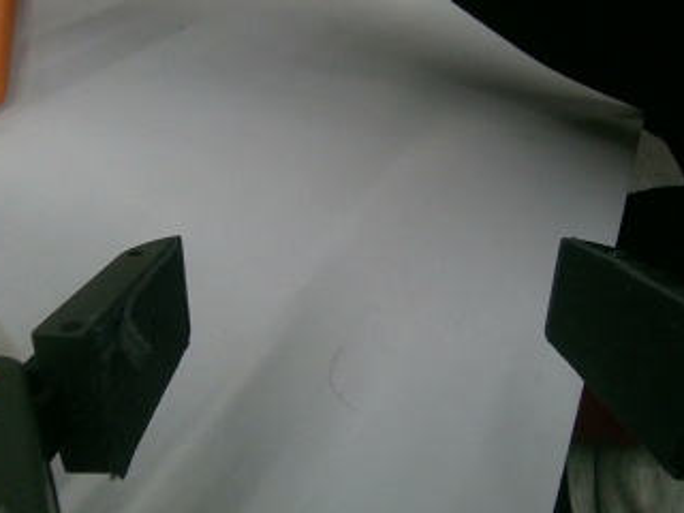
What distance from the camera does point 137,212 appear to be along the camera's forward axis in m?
0.176

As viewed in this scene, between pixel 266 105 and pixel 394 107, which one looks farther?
pixel 394 107

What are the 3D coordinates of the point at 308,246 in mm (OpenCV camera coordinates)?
(-14, -4, 188)

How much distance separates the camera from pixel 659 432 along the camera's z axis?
0.244 feet

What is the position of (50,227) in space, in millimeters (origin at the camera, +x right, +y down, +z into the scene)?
(-106, -11, 163)

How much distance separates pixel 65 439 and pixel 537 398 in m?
0.161

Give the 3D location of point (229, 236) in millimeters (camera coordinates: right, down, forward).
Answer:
(-44, -8, 181)

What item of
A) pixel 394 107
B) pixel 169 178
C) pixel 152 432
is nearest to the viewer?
pixel 152 432

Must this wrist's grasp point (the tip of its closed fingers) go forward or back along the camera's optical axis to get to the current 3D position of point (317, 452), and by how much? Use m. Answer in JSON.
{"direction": "forward", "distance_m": 0.031}

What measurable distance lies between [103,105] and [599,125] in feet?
0.921

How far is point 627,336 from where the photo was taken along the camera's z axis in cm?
8.1

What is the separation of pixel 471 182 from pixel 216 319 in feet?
0.468

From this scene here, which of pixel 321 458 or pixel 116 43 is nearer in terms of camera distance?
pixel 321 458

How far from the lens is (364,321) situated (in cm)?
17.5

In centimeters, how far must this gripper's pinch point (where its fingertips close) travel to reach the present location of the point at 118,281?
5.7

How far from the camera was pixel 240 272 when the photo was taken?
6.81 inches

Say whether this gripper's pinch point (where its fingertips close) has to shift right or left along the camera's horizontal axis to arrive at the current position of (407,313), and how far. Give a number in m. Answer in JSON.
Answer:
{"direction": "right", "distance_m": 0.021}

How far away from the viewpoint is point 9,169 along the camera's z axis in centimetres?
17.2

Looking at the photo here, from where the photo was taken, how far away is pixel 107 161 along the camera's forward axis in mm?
186

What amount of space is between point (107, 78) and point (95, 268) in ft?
0.346

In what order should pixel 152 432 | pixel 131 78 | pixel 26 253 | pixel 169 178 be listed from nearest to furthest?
pixel 152 432
pixel 26 253
pixel 169 178
pixel 131 78

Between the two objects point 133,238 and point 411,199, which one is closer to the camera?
point 133,238

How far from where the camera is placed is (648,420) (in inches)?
3.02

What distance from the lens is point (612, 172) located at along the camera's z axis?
26.8cm

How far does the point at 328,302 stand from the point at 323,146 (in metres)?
0.084

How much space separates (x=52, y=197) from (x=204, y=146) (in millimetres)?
65

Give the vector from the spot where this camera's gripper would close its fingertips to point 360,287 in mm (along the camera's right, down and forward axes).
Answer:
(3, 5, 69)
